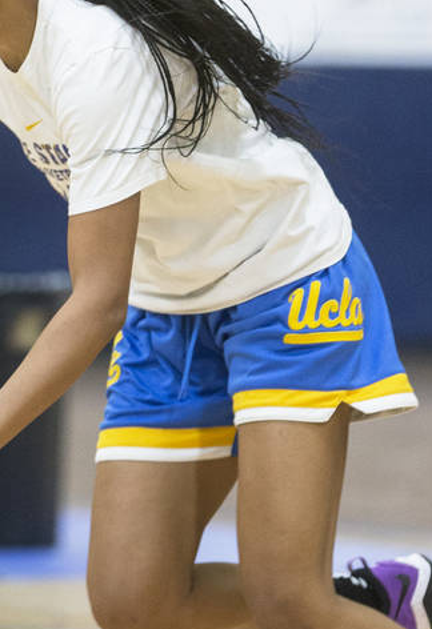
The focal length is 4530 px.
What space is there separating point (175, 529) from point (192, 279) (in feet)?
1.45

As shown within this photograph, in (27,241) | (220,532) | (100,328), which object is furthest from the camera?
(27,241)

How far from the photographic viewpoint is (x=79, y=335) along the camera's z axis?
6951mm

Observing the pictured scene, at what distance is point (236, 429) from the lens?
7.77 meters

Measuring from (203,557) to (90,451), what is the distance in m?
7.07

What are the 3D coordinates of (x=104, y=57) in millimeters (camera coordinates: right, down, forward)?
(-174, -401, 7081)

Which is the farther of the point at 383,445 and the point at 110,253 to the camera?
the point at 383,445

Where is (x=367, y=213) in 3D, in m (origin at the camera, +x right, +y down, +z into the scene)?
(1.04, -0.69, 31.05)

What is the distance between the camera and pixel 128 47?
714 cm

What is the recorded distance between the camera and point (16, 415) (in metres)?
6.88

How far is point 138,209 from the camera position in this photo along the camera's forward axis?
7032 millimetres

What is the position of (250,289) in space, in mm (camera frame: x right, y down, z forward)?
(57, -41, 7623)

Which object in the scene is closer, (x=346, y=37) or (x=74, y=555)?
(x=74, y=555)

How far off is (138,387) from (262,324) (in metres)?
0.42

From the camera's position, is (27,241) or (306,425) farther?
(27,241)

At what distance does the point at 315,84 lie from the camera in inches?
1090

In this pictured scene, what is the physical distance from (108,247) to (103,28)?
0.39 meters

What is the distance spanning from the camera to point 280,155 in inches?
303

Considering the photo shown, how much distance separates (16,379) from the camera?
273 inches

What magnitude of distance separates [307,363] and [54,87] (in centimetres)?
68

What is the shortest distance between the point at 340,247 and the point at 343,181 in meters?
19.1

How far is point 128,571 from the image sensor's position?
7.75 m

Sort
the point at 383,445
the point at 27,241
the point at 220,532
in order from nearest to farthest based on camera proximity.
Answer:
the point at 220,532, the point at 383,445, the point at 27,241
